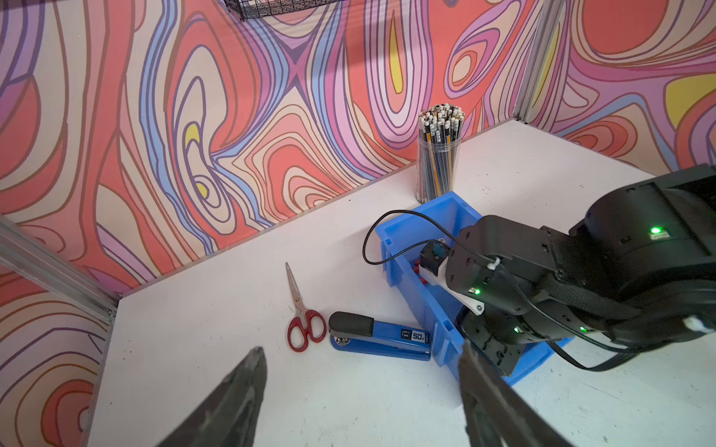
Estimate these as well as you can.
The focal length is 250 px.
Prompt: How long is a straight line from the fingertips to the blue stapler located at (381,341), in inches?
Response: 10.8 in.

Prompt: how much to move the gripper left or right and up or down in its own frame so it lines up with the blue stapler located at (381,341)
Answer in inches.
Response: Right 1.2 in; down 8.2 in.

